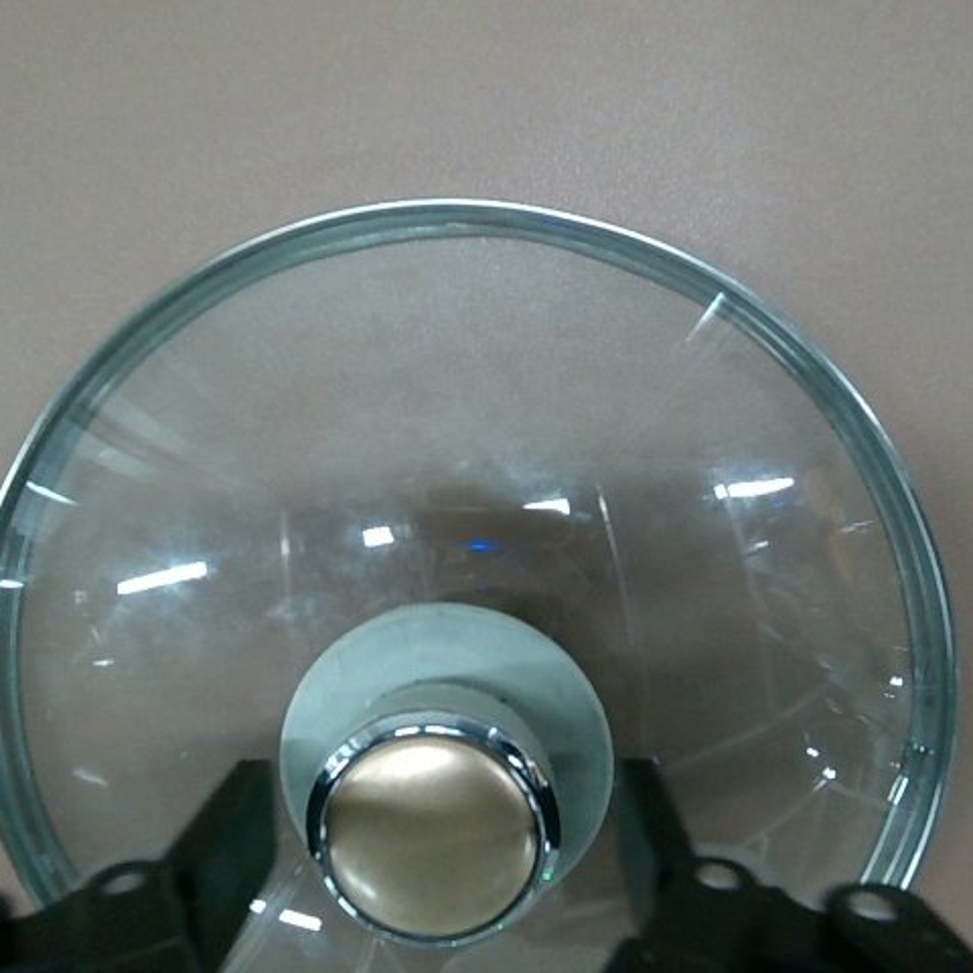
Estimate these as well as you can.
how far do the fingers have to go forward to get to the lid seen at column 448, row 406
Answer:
3.3 cm
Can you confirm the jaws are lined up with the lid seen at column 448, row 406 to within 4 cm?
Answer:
no
